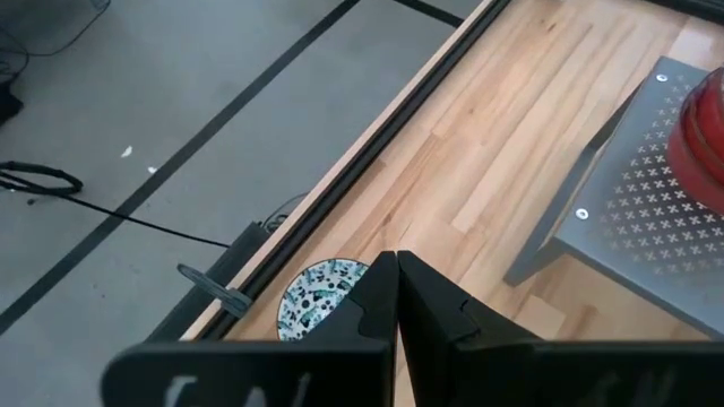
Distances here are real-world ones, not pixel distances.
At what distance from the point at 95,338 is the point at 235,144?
0.886 m

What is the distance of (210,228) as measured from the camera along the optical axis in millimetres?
1415

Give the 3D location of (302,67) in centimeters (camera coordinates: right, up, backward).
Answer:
(-29.5, 66.1, -172.4)

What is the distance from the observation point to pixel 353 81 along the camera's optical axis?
1662mm

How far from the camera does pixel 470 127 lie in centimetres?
51.6

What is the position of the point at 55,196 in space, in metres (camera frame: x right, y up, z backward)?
(-1.298, 0.047, -1.520)

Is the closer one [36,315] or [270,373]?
[270,373]

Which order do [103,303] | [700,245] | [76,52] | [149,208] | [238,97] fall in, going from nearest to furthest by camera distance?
1. [700,245]
2. [103,303]
3. [149,208]
4. [238,97]
5. [76,52]

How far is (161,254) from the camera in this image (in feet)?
4.564

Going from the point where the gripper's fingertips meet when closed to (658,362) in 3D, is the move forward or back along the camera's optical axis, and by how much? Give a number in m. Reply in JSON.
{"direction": "back", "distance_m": 0.075}

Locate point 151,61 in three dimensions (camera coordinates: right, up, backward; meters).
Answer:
(-1.077, 0.733, -1.824)

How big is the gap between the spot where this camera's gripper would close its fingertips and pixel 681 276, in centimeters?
26.7

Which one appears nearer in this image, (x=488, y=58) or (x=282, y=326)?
(x=282, y=326)

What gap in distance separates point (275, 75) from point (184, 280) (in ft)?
3.274

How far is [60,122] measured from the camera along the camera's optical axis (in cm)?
170.4

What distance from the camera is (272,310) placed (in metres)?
0.423

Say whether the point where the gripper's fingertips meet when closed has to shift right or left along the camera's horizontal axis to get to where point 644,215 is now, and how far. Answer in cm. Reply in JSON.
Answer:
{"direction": "right", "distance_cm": 20.7}

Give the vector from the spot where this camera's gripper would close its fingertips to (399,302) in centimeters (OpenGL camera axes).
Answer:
(-0.2, -0.4, 1.9)

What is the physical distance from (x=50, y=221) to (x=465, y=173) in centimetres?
175.7

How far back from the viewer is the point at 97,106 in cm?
172.7

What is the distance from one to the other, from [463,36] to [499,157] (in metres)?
0.225

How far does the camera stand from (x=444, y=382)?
64 mm

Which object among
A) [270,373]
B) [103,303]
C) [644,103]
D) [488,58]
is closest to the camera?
[270,373]

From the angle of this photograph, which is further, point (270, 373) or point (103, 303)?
point (103, 303)

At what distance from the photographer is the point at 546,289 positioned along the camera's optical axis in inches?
16.22

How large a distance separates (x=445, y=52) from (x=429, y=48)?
50.01 inches

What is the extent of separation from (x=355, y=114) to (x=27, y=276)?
144.0 cm
